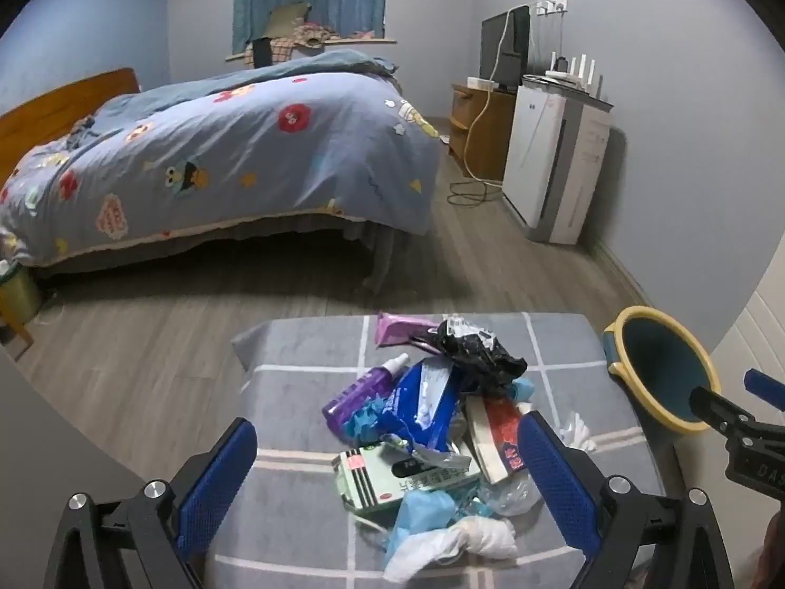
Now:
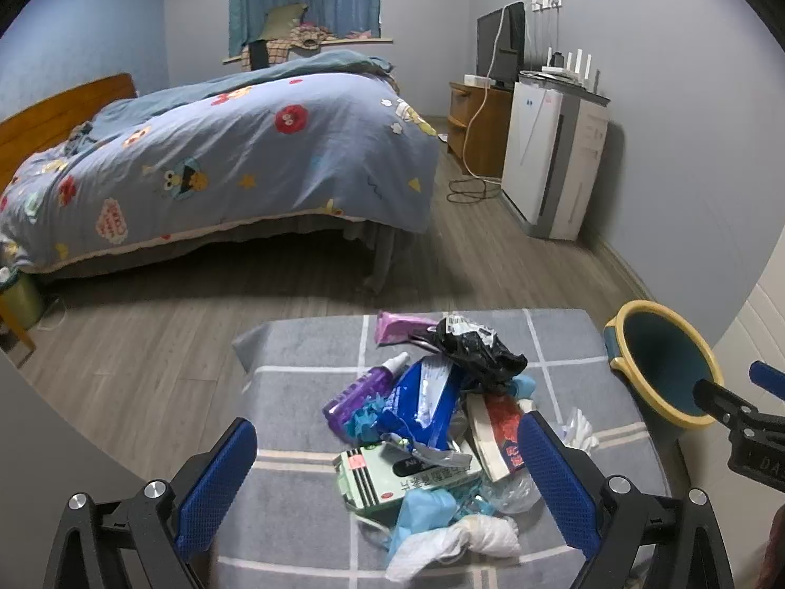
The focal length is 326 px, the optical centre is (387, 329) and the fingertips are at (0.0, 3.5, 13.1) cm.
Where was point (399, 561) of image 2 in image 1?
[397, 562]
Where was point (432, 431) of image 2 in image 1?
[432, 433]
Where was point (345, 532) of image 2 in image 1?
[343, 532]
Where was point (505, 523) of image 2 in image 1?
[502, 525]
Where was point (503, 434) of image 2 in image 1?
[502, 437]
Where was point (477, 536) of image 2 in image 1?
[475, 537]
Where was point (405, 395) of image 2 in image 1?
[405, 396]
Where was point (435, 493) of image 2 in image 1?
[434, 494]
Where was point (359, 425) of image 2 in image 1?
[359, 425]
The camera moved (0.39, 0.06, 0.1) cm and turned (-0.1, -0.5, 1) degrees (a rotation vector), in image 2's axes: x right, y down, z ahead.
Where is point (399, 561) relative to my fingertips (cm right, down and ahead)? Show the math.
Match in image 1: (397, 562)
Lens distortion: too large to triangulate
Depth by eye ~ 20.5 cm
Right of the camera ~ 0.9 cm
Down from the camera ~ 18.0 cm
From the fingertips = (right, down, depth) - fingertips = (0.9, 18.0, 20.5) - (0.0, 3.5, 13.1) = (0.9, 14.5, 7.4) cm
Would closing now pinch that exact spot? no
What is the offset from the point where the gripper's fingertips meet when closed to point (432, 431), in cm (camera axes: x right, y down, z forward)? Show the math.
Match in image 1: (432, 433)
Lens distortion: small
Without the rotation = (432, 433) rotated by (0.1, 0.5, -1) degrees = (437, 432)
Parallax in x = 437 - 432 = 5 px, too small to triangulate
Depth by eye ~ 27.1 cm
Right of the camera ~ 3.9 cm
Down from the camera ~ 8.9 cm
From the fingertips = (right, down, depth) - fingertips = (3.9, 8.9, 27.1) - (0.0, 3.5, 13.1) = (3.9, 5.4, 14.0) cm
Would closing now pinch that exact spot? no
